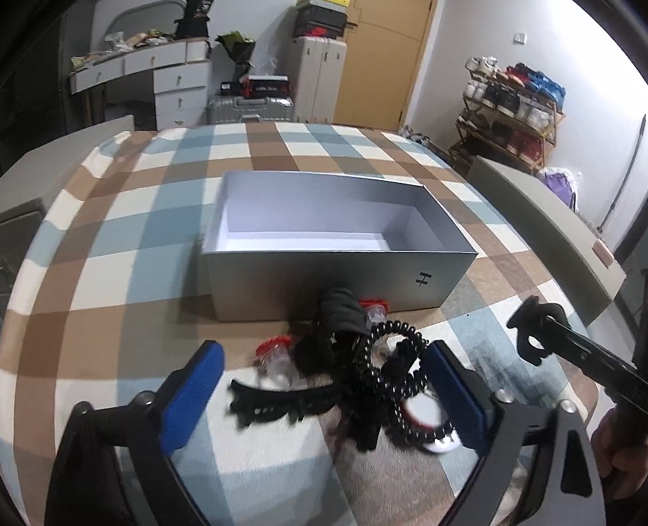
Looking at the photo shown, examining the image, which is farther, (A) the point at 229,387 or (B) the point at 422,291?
(B) the point at 422,291

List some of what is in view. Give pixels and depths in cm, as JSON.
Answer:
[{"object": "open silver box", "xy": [324, 276], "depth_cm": 15.2}, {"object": "checked cloth", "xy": [112, 280], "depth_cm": 16.9}, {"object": "white dresser", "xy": [171, 86], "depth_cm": 107.2}, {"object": "shoe rack", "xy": [514, 111], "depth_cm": 97.6}]

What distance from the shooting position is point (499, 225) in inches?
14.05

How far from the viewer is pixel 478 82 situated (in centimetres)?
111.9

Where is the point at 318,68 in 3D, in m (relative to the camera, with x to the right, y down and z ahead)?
(-0.035, -1.190, 1.264)

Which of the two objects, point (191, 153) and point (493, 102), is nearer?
point (191, 153)

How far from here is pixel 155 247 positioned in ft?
0.667

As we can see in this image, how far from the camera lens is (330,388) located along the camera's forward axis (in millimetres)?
137

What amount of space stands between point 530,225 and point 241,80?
5.266ft

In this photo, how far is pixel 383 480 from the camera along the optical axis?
0.108 metres

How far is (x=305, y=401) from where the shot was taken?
0.130m

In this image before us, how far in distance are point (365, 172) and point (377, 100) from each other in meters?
2.163

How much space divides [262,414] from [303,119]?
170.3 cm

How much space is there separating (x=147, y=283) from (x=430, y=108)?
2.524 meters

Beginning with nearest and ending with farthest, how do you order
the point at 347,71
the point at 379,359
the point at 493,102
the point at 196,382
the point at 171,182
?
the point at 196,382 < the point at 379,359 < the point at 171,182 < the point at 493,102 < the point at 347,71

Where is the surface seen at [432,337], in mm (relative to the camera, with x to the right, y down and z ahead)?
(85, 58, 186)

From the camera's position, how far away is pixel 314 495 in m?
0.098

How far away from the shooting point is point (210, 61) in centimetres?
116.3
